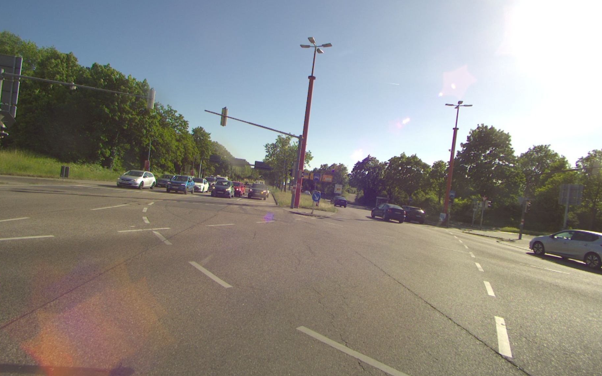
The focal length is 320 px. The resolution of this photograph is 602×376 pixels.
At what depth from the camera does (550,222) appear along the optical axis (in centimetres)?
4941

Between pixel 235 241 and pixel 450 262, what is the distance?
6.25 m

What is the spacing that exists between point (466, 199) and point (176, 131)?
53841mm

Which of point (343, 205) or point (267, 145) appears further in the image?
point (267, 145)

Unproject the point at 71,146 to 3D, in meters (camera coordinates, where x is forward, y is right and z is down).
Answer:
(36.62, -25.85, -4.50)

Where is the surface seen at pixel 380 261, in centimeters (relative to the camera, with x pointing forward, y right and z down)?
(793, 197, 175)

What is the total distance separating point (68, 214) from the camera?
31.2 feet

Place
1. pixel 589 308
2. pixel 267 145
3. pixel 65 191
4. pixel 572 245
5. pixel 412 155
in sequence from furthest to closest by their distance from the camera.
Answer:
pixel 412 155 > pixel 267 145 > pixel 65 191 > pixel 572 245 > pixel 589 308

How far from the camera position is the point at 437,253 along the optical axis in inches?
439

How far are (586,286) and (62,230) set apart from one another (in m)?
13.3

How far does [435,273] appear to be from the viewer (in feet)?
24.6

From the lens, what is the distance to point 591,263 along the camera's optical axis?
13.8 metres

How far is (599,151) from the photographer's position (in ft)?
136

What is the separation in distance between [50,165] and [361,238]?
34850 mm

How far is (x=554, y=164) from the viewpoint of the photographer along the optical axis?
52.5 meters

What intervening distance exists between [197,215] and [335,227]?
20.8ft

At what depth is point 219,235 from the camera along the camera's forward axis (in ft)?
29.4

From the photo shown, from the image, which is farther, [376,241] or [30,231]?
[376,241]

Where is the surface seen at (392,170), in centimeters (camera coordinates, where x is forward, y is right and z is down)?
(6511, 1832, -346)

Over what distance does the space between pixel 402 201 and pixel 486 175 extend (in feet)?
63.5

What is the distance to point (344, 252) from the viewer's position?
871 centimetres

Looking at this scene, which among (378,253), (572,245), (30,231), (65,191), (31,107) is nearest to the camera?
(30,231)

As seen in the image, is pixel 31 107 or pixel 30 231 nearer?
pixel 30 231
